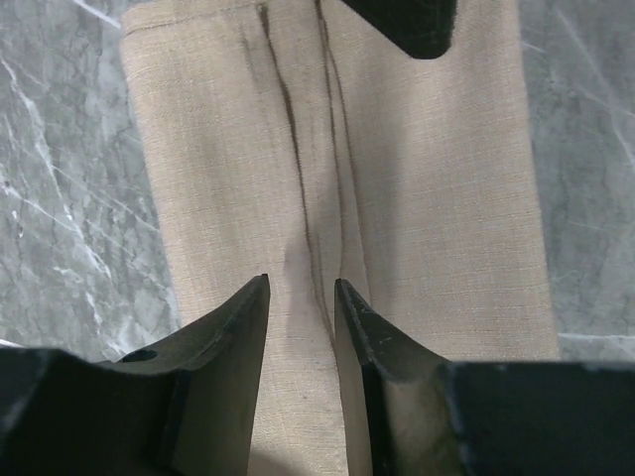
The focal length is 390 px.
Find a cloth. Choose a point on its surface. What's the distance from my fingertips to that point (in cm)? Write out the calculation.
Where the fingertips would meet: at (300, 286), depth ~ 14.9 cm
Cloth: at (316, 156), depth ~ 16.3 cm
Forward = object depth - fingertip depth = 16.3 - 14.9 = 1.4 cm
Right of the fingertips ~ 0.6 cm
Down from the fingertips ~ -5.3 cm
Distance = sqrt(forward**2 + right**2 + down**2) = sqrt(1.4**2 + 0.6**2 + (-5.3)**2) = 5.5 cm
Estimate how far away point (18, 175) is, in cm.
21.0
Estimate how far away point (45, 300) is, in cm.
21.8
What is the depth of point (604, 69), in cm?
14.3
